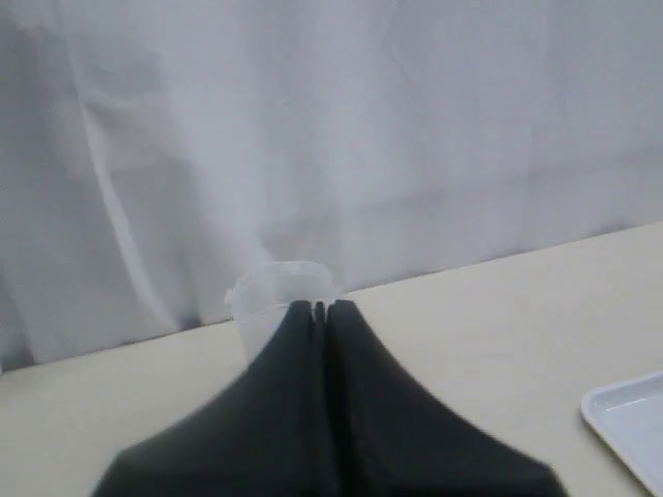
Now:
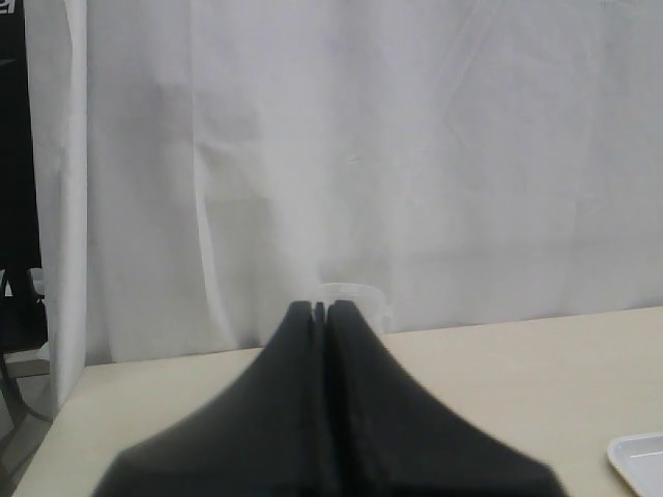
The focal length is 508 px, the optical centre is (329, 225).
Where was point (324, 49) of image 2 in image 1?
out of view
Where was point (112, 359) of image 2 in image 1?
[34, 361]
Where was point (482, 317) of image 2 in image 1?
[439, 263]
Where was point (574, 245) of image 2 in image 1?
[531, 177]
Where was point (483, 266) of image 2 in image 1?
[437, 210]
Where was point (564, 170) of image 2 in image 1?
[518, 96]
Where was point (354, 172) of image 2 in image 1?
[285, 120]
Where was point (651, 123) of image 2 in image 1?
[609, 34]
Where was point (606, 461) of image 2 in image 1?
[581, 418]
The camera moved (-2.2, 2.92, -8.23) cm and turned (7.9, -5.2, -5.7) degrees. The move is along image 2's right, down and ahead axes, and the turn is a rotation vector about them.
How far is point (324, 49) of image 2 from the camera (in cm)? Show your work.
Same point in image 1: out of view, so can't triangulate
Estimated depth ≈ 60.4 cm
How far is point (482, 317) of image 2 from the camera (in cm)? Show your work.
Same point in image 1: (439, 263)
Lens distortion: small
Without the rotation = (439, 263) rotated by (-7.9, 5.2, 5.7) degrees = (483, 350)
Shift in y = 350 − 317 = 33 px
Pixels from centre = 350 − 225 = 125 px
Depth = (focal length × move down − pixels from centre × move ahead) ÷ shift = (508 × 2.92 − 125 × (-8.23)) ÷ 33 = (1483.36 − (-1028.75)) ÷ 33 = 2512.11 ÷ 33 = 76.1 cm
